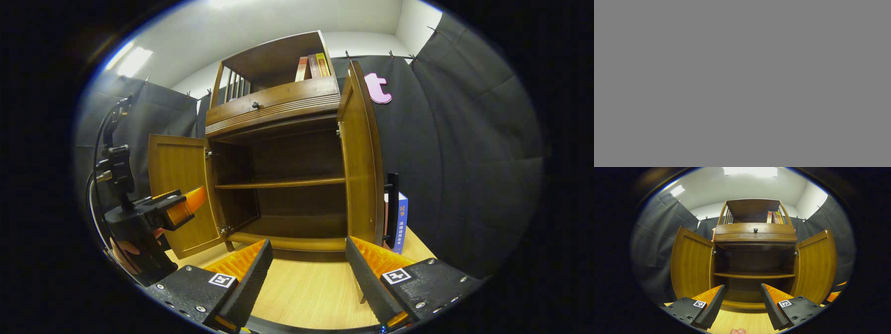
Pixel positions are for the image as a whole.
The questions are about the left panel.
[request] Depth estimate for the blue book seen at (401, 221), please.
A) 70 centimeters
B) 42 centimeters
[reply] B
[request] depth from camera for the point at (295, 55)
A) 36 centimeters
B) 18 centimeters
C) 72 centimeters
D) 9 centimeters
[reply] C
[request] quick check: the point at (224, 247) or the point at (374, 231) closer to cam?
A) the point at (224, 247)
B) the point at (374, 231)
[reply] B
